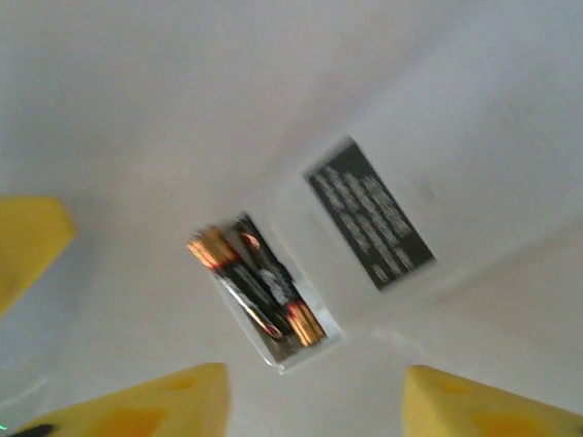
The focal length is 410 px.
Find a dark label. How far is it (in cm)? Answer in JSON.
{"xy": [382, 239], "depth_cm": 10.3}
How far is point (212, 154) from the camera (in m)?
0.14
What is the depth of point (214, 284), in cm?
15.5
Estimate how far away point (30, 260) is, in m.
0.14
